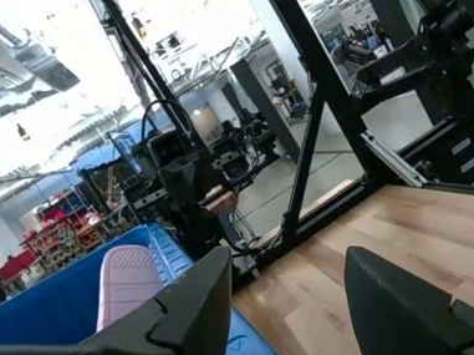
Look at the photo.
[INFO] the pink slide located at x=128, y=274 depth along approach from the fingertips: 24.6 cm
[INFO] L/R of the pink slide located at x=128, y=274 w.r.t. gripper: left
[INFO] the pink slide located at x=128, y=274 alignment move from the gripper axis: left by 14.0 cm and down by 14.8 cm
